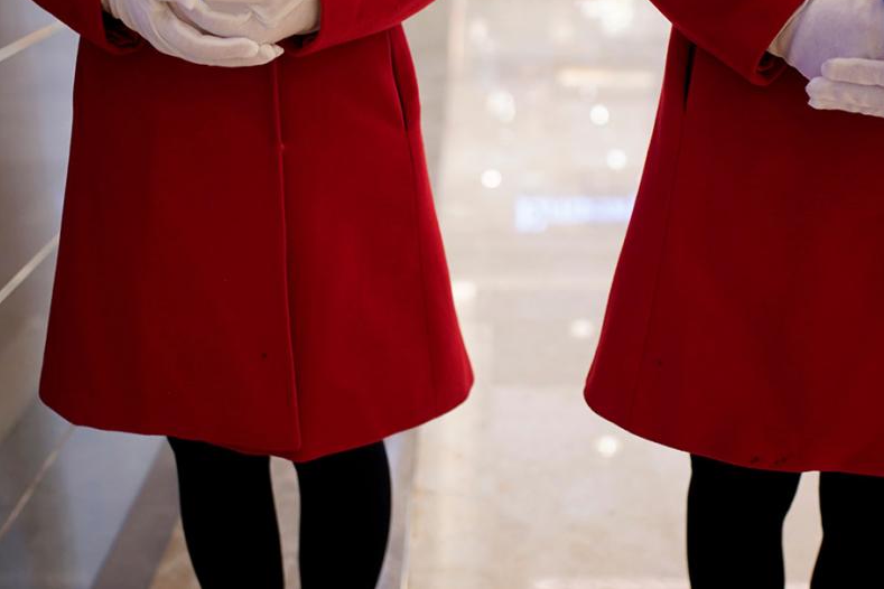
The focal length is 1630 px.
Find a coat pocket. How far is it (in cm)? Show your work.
Location: (402, 77)
Edge pixels: (394, 29), (411, 123)
Size in the image = √((411 - 394)² + (123 - 29)²) = 96 px
Real size ≈ 9.8 cm
Distance from the camera = focal length × real size / size in the image = 1630 × 9.8 / 96 = 166.4 cm
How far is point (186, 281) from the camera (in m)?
1.599
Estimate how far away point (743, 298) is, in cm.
150.9
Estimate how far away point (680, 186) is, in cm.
152.3
